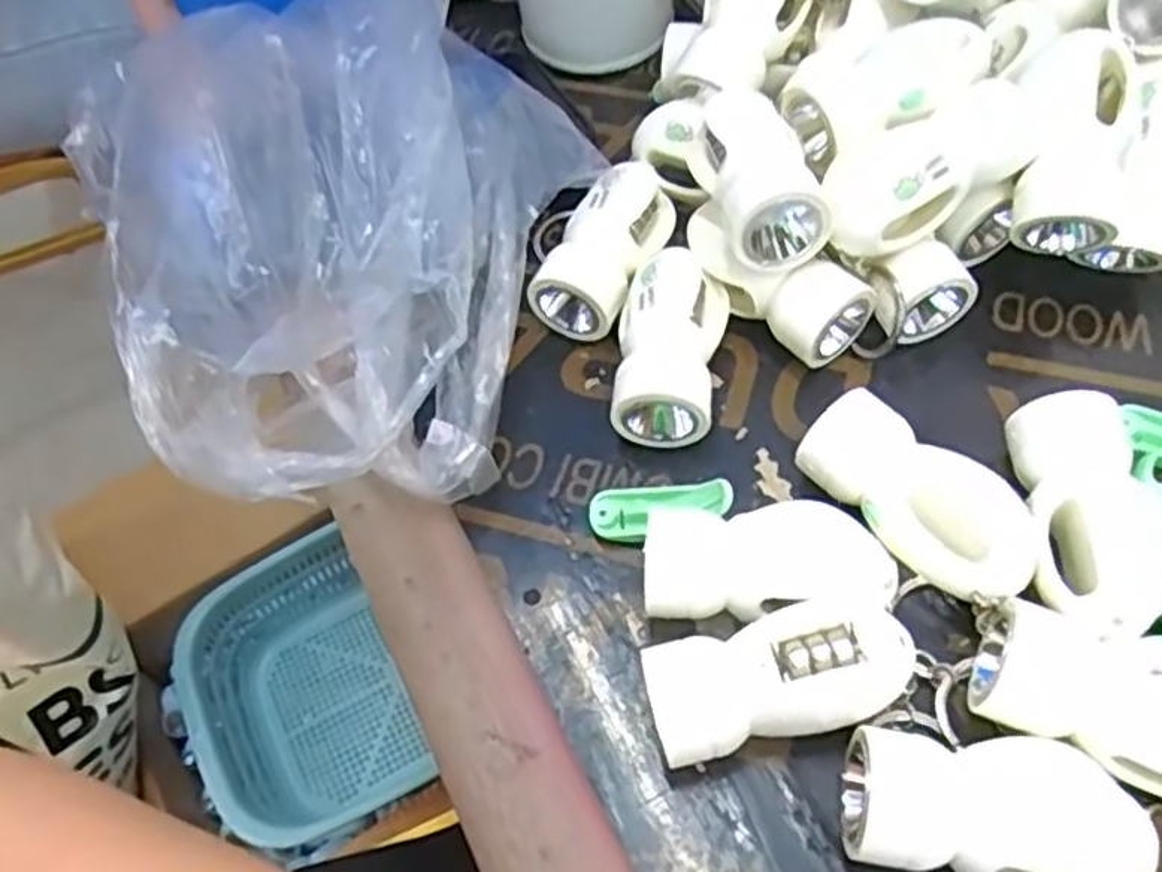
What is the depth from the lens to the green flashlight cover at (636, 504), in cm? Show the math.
Opposite edges: (587, 519), (731, 505)
Real span across the view ≈ 4.3 cm
Span in the image = √((731 − 587)² + (519 − 505)²) = 145 px
Focal length ≈ 940 px
Depth = focal length × real span ÷ span in the image = 940 × 4.3 ÷ 145 = 27.9 cm
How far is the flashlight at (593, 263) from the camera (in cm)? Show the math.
Opposite edges: (653, 168), (549, 328)
Real span across the view ≈ 6.5 cm
Span in the image = √((653 − 549)² + (328 − 168)²) = 191 px
Depth = focal length × real span ÷ span in the image = 940 × 6.5 ÷ 191 = 32.0 cm
